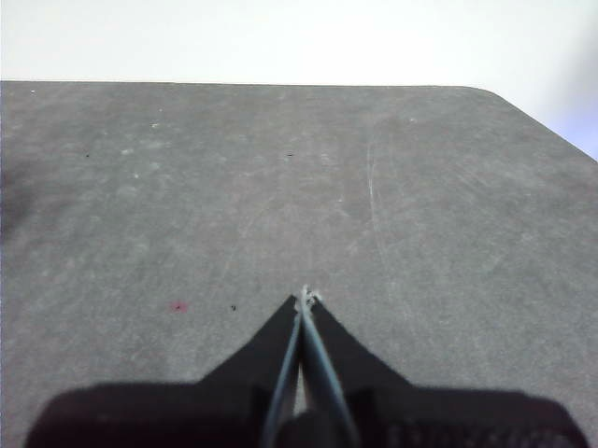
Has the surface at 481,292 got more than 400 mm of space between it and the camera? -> No.
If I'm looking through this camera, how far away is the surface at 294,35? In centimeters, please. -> The camera is 67.0 cm from the surface at 294,35.
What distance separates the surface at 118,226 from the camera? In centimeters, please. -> It's about 36.5 cm away.
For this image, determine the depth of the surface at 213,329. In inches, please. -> I'd say 10.8 in.
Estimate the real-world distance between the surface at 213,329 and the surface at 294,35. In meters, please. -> roughly 0.540 m
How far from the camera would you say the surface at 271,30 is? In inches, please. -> Looks like 26.1 in.
